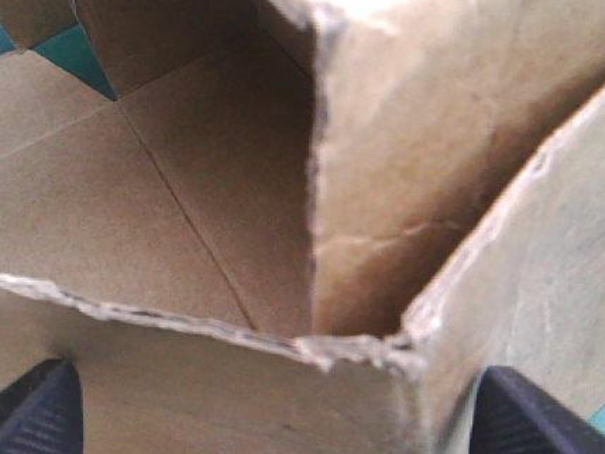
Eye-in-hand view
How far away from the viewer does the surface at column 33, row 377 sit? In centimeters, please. 10.7 cm
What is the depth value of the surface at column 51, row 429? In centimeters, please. 10.4 cm
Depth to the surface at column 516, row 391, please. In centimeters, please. 10.8 cm
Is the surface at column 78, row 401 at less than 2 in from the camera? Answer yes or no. no
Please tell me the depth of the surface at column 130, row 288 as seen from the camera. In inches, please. 12.0 in
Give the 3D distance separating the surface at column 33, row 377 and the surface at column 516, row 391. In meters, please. 0.074 m
